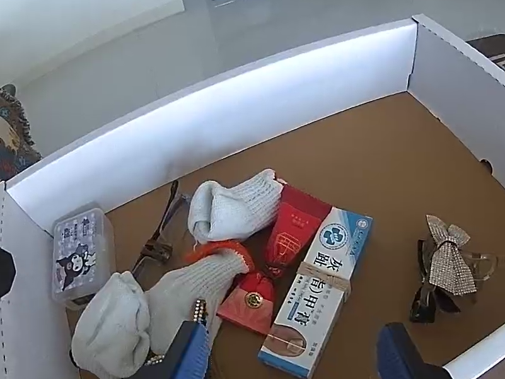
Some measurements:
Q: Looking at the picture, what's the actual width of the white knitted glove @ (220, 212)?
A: around 1.7 inches
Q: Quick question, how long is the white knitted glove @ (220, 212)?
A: around 3.1 inches
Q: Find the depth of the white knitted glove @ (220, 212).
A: around 11.7 inches
